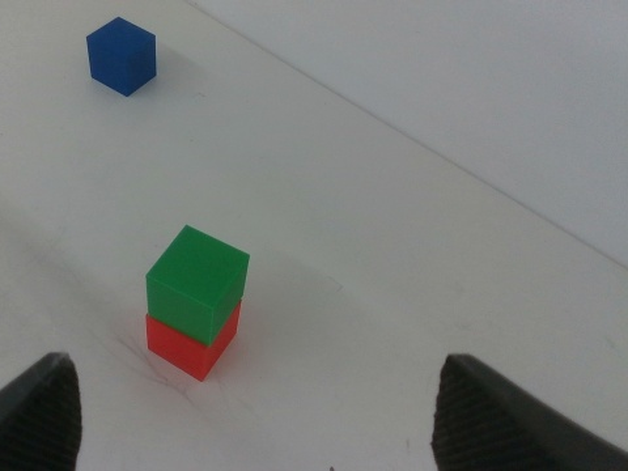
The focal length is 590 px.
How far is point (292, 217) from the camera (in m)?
0.55
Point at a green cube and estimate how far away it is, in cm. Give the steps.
Position in the image: (196, 275)
Edges: (173, 328), (216, 240)
Apparent span = √((216 - 173)² + (328 - 240)²) = 98 px
Physical span ≈ 6.7 cm
Distance from the camera = focal length · physical span / apparent span = 590 · 6.7 / 98 = 40.3 cm
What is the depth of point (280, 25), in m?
0.68
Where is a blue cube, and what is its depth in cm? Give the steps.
Position in the image: (121, 43)
Edges: (86, 38), (155, 73)
Apparent span = √((155 - 86)² + (73 - 38)²) = 77 px
Physical span ≈ 7.8 cm
Distance from the camera = focal length · physical span / apparent span = 590 · 7.8 / 77 = 59.8 cm
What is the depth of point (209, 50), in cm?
68.3
